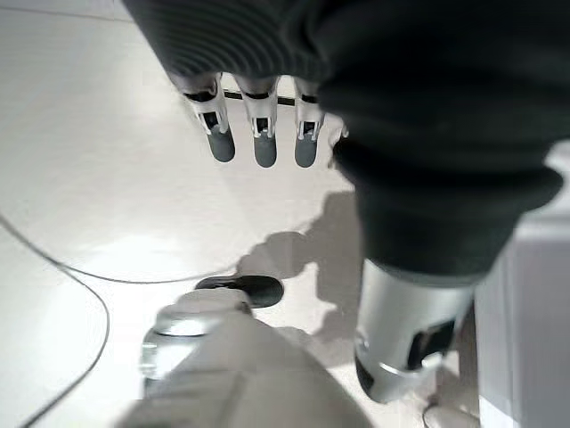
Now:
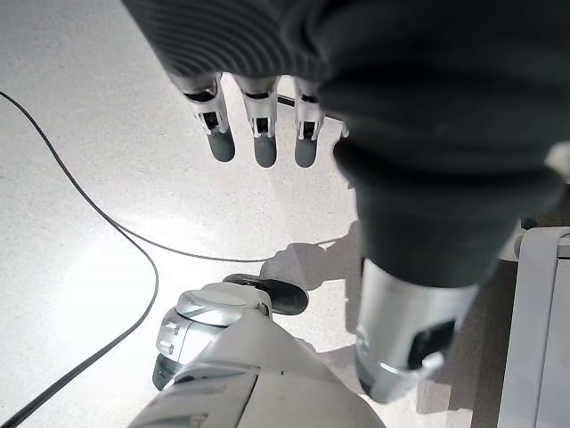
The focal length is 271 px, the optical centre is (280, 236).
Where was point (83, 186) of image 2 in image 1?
[22, 225]
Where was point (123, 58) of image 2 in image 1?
[36, 79]
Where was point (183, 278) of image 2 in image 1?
[155, 297]
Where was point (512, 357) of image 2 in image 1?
[480, 299]
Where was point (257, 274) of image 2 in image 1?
[232, 273]
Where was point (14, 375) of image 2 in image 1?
out of view
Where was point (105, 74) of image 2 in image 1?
[20, 100]
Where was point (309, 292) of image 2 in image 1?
[285, 282]
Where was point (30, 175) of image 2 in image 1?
out of view
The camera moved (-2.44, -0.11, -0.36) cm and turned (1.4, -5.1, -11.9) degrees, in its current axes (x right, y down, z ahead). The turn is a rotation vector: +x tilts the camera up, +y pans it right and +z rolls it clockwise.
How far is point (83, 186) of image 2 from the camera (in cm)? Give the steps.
In image 1: (22, 225)
Lens distortion: too large to triangulate
Depth by eye ≈ 64.7 cm
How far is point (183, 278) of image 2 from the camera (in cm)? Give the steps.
In image 1: (155, 297)
Lens distortion: small
With the camera's turn undone = (155, 297) rotated by (-1.4, 5.1, 11.9) degrees = (172, 278)
Shift in x = 172 - 183 = -11 px
Pixels from centre = 172 - 280 = -108 px
Depth = (focal length * move right - pixels from centre * move ahead) / shift = (271 * (-2.44) - (-108) * (-0.36)) / (-11) = (-661.24 - 38.88) / (-11) = -700.12 / (-11) = 63.6 cm
